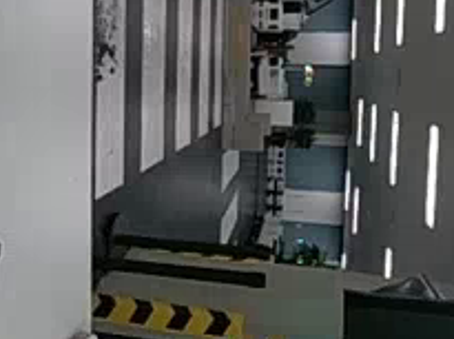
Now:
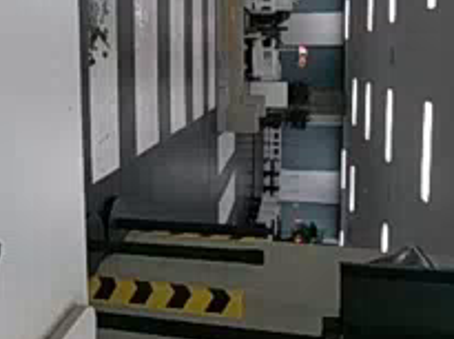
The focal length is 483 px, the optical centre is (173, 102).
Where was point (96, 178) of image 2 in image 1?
[99, 194]
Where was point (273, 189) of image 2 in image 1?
[276, 208]
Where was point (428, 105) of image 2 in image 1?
[434, 129]
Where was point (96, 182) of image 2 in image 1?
[99, 198]
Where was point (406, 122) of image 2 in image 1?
[411, 146]
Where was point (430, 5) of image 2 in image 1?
[438, 29]
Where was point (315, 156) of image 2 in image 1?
[319, 176]
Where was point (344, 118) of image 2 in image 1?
[349, 139]
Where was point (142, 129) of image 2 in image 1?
[147, 146]
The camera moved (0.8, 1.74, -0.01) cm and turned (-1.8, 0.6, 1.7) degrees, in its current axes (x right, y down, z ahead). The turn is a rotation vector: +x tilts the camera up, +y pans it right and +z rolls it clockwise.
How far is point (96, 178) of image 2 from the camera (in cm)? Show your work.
Match in image 1: (99, 194)
Lens distortion: small
With the camera's turn undone = (99, 194) rotated by (1.8, -0.6, -1.7) degrees = (97, 181)
Disparity in y = 181 - 178 = 3 px, too small to triangulate
Depth by eye: about 255.4 cm
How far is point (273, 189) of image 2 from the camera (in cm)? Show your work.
Match in image 1: (276, 208)
Lens distortion: small
With the camera's turn undone = (276, 208) rotated by (1.8, -0.6, -1.7) degrees = (273, 189)
Disparity in x = 273 - 273 = 0 px, too small to triangulate
Depth by eye: about 1217.6 cm
